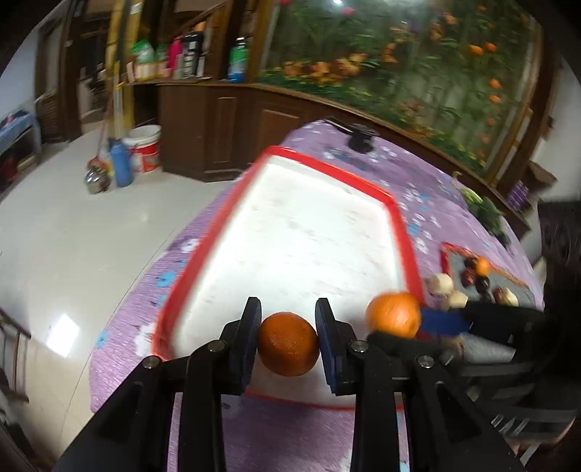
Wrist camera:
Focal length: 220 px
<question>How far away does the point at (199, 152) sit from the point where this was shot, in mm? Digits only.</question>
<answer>1352</answer>
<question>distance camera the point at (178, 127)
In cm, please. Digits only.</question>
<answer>123.2</answer>
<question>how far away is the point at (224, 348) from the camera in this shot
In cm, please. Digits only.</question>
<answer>7.6</answer>
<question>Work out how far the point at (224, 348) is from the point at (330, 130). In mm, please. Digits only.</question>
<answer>606</answer>
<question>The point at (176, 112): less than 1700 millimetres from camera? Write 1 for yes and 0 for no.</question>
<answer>1</answer>
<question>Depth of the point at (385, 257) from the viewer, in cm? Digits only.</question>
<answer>24.8</answer>
